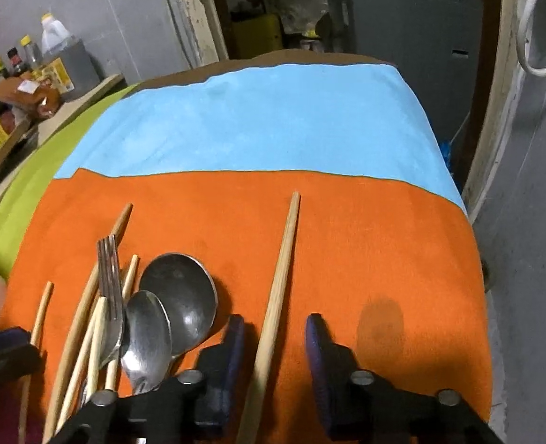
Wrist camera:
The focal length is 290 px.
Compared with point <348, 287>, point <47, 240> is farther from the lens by 60mm.
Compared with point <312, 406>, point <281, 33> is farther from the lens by 1244mm.
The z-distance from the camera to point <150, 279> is 127mm.
